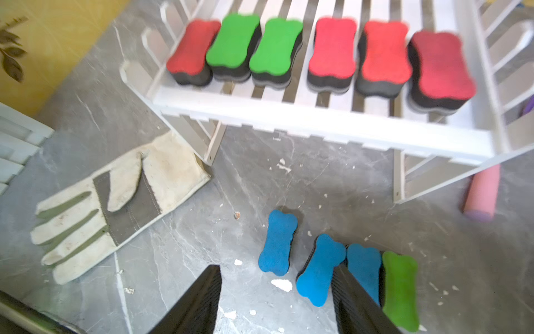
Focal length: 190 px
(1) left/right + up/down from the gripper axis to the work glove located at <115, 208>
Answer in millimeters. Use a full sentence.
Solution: To line the gripper up with the work glove located at <115, 208> in its own frame, it should move 237 millimeters to the left and 88 millimeters down.
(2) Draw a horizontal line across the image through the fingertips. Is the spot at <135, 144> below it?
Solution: No.
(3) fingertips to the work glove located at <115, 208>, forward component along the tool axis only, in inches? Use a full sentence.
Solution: The forward distance from the fingertips along the tool axis to the work glove located at <115, 208> is 6.4 inches.
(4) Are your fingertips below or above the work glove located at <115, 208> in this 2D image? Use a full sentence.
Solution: The fingertips appear below the work glove located at <115, 208> in the 2D image.
